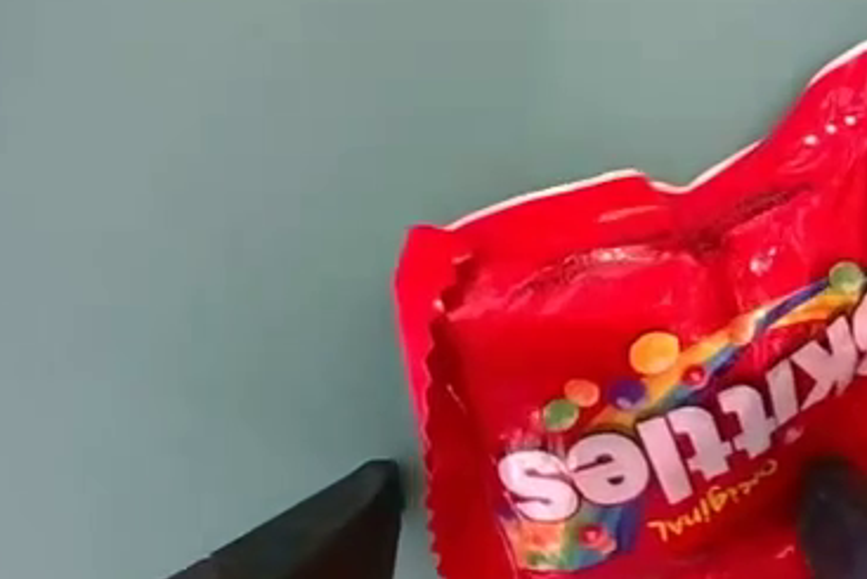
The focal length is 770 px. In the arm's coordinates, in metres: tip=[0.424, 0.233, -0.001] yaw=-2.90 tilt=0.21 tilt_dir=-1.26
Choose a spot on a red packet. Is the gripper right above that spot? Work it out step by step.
Red packet: pixel (672, 339)
Where the gripper would land: (604, 493)
Gap right in the image ≈ 0.007 m
Gap up in the image ≈ 0.023 m
Image right, in the arm's axes = (cos(yaw), sin(yaw)) = (cos(-2.90), sin(-2.90)) = (-0.971, -0.239)
Image up, in the arm's axes = (-sin(yaw), cos(yaw)) = (0.239, -0.971)
Move = gap right · image right + gap up · image up = 0.007 · (-0.971, -0.239) + 0.023 · (0.239, -0.971) = (-0.001, -0.024) m
Goal = tip + move = (0.424, 0.233) + (-0.001, -0.024) = (0.423, 0.209) m
Distance to move = √((-0.001)² + (-0.024)²) = 0.024 m
Lined up (within 0.02 m)? 0.024 ≥ 0.02, so no
